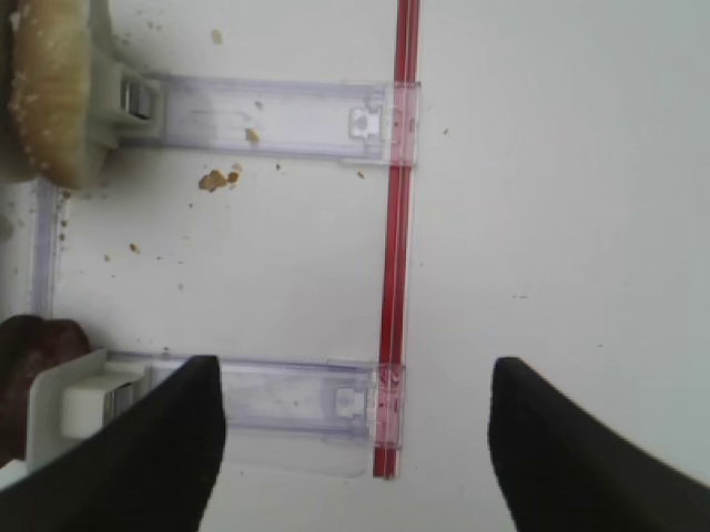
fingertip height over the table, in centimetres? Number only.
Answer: 13.3
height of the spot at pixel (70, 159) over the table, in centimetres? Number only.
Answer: 6.4
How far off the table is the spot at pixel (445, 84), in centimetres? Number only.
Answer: 0.0
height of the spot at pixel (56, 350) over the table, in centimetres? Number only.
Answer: 4.5
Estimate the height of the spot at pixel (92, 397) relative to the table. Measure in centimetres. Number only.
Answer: 4.5
